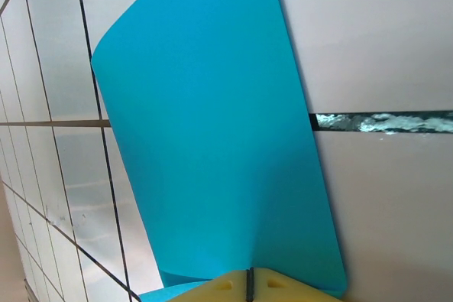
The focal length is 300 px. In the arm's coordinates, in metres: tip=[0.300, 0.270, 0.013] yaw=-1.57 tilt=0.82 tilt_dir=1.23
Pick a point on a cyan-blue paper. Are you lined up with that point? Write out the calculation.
Cyan-blue paper: at (195, 68)
Where the gripper would land if lowered vertically: (258, 282)
Gap right in the image ≈ -0.021 m
Gap up in the image ≈ 0.066 m
Image right, in the arm's axes = (cos(yaw), sin(yaw)) = (cos(-1.57), sin(-1.57)) = (0.001, -1.000)
Image up, in the arm's axes = (-sin(yaw), cos(yaw)) = (1.000, 0.001)
Move = gap right · image right + gap up · image up = -0.021 · (0.001, -1.000) + 0.066 · (1.000, 0.001) = (0.066, 0.021) m
Target = tip + move = (0.300, 0.270) + (0.066, 0.021) = (0.366, 0.291) m
Distance to move = √(0.066² + 0.021²) = 0.069 m
Lined up (within 0.02 m)? 0.069 ≥ 0.02, so no
